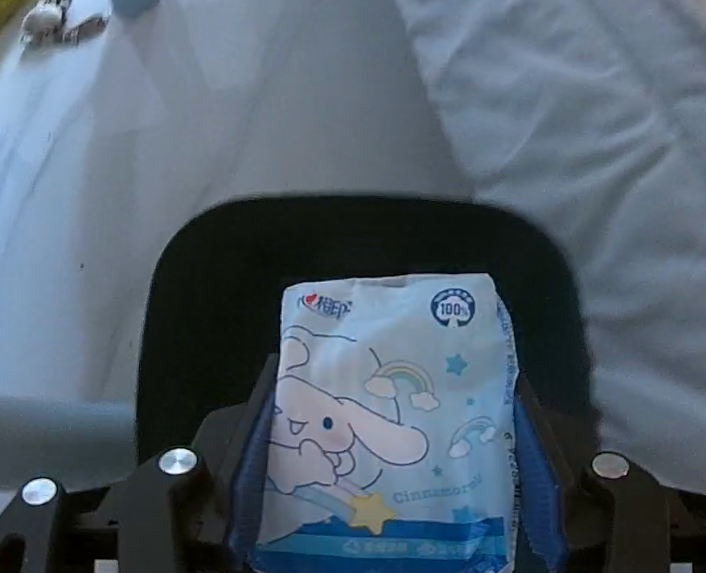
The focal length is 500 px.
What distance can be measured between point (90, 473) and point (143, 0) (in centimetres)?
67.7

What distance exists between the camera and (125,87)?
59.8cm

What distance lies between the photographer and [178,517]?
0.227 feet

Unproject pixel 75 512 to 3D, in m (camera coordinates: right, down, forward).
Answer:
(-0.050, 0.041, 0.072)

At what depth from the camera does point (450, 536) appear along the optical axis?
0.085 meters

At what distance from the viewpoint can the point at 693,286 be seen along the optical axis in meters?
0.153

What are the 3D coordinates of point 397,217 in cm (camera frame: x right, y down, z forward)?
(2.3, -3.5, 25.0)

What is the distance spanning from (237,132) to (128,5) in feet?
1.083

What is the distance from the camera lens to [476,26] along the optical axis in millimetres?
261

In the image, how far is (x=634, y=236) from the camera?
179 mm

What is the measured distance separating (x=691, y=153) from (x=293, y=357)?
6.17 inches

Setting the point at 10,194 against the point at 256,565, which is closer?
the point at 256,565

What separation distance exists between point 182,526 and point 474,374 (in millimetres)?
68

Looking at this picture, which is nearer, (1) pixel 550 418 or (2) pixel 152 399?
(1) pixel 550 418

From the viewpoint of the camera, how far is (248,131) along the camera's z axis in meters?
0.581

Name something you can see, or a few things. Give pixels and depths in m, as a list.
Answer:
- glossy pale floor (91, 160): 0.566 m
- black open-topped trash bin (364, 240): 0.252 m
- pale grey padded bed (638, 47): 0.158 m
- cartoon dog (388, 435): 0.099 m

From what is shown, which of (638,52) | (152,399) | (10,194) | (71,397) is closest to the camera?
(638,52)

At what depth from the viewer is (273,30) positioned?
24.73 inches
